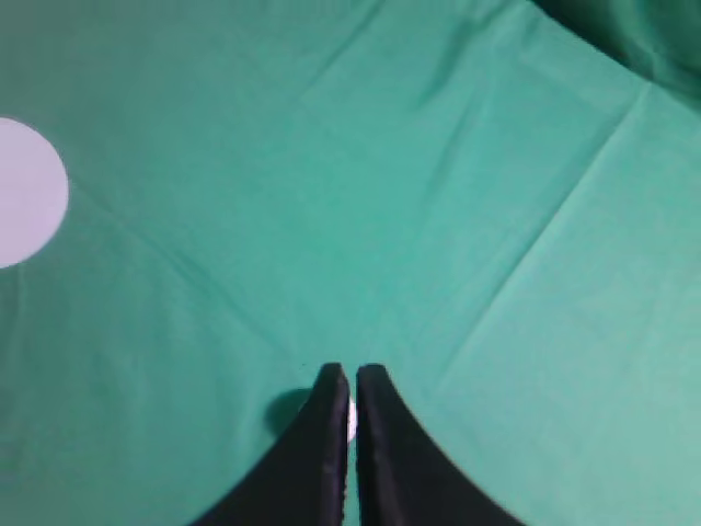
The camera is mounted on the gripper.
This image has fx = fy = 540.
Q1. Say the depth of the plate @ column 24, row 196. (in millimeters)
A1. 429

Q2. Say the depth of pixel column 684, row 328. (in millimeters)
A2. 406

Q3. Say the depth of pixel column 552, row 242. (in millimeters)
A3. 425

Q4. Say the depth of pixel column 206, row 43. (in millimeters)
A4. 479

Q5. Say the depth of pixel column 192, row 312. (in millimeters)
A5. 409

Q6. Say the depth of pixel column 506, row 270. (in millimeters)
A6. 419

